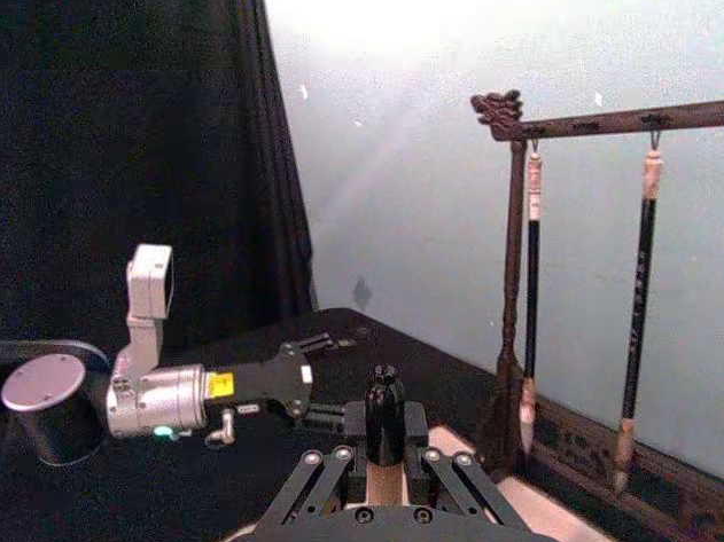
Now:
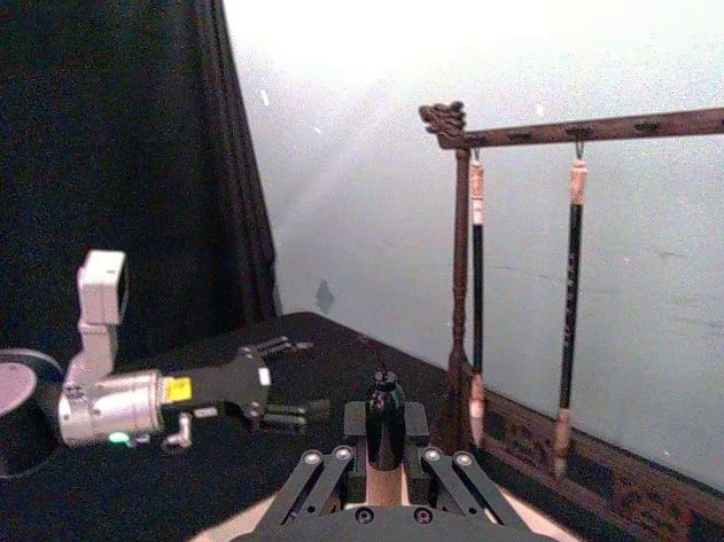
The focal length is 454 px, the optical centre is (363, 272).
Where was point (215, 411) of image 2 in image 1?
[257, 408]
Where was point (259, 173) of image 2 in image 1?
[298, 168]
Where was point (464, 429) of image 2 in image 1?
[512, 434]
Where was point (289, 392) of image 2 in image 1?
[330, 391]
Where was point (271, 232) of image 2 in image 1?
[309, 227]
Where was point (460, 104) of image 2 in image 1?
[517, 93]
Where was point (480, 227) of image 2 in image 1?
[536, 223]
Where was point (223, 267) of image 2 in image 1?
[261, 262]
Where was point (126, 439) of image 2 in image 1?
[170, 432]
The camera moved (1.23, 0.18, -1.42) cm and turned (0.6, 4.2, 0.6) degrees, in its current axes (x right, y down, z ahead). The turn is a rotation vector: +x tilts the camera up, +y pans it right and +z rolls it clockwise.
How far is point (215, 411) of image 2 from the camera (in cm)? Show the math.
Match in image 1: (257, 408)
Lens distortion: small
With the camera's turn undone = (257, 408) rotated by (-0.6, -4.2, -0.6) degrees = (222, 417)
Disparity in x = 222 - 215 = 7 px, too small to triangulate
Depth by eye ≈ 41.0 cm
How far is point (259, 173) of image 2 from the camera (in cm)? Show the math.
Match in image 1: (298, 168)
Lens distortion: small
With the camera's turn undone = (298, 168) rotated by (-0.6, -4.2, -0.6) degrees = (263, 173)
Disparity in x = 263 - 259 = 4 px, too small to triangulate
Depth by eye ≈ 101.4 cm
